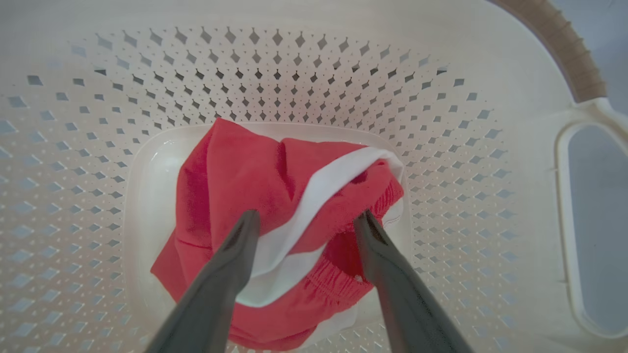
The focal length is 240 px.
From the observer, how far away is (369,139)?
7.88 inches

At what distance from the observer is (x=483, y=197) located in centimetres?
14.0

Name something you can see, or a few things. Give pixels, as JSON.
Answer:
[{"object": "basket", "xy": [275, 64]}, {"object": "red garment", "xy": [235, 177]}]

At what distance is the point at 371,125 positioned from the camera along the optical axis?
0.605 feet

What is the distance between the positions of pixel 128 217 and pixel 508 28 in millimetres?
250

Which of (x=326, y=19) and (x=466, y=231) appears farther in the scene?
(x=466, y=231)

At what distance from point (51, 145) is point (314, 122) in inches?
6.07

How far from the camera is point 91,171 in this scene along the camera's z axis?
0.144m

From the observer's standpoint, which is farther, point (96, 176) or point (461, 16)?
point (96, 176)

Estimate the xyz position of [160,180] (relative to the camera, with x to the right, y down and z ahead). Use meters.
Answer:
(-0.119, 0.008, 0.185)

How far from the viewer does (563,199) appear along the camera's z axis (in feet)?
0.340

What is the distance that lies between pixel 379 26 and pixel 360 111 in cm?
6.9

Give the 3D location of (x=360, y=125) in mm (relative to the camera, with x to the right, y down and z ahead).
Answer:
(37, -35, 187)

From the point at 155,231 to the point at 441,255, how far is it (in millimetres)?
215

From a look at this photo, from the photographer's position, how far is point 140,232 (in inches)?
7.00

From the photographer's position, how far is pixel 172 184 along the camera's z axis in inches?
7.36

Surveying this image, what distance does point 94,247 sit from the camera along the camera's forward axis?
14.9 cm
